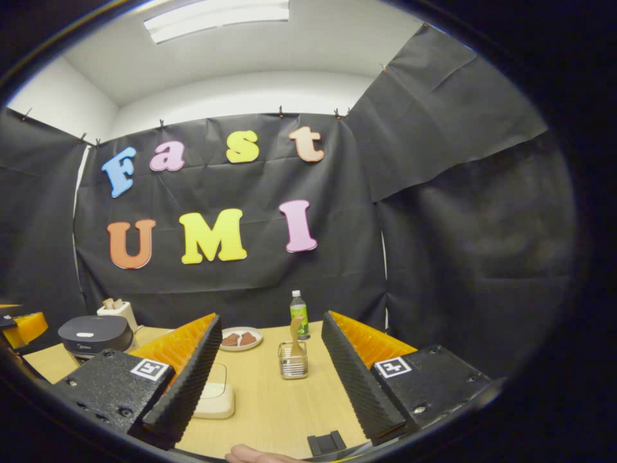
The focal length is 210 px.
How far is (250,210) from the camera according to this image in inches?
42.69

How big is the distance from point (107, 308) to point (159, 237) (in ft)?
1.745

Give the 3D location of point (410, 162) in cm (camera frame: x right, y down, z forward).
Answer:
(48.1, -35.0, 81.7)

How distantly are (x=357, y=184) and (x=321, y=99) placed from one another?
86.8 centimetres

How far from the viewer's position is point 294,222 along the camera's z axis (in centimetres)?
109.8

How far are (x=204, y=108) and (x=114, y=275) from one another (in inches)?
54.88

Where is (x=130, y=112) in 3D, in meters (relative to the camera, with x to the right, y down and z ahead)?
(-1.471, -1.253, 0.988)

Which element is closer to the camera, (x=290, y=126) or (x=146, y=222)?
(x=146, y=222)

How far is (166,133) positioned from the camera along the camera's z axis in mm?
960

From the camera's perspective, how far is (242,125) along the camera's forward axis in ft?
3.630

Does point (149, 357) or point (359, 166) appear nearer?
point (149, 357)

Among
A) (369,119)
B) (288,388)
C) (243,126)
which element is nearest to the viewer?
(288,388)

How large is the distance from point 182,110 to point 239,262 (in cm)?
130.6

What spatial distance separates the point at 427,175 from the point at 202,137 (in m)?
1.240

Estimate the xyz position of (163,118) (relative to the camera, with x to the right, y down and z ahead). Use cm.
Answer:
(-97.0, -94.7, 99.1)

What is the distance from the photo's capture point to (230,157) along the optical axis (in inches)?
41.97

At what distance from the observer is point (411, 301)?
914 millimetres

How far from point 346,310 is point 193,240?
93.5 centimetres

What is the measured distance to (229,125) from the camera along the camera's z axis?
1.084 m

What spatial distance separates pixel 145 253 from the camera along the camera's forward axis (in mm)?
849

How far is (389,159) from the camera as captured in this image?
948mm

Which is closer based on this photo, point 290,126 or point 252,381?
point 252,381

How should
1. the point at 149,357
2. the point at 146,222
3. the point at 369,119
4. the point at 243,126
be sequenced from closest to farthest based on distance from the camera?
the point at 149,357 → the point at 146,222 → the point at 369,119 → the point at 243,126
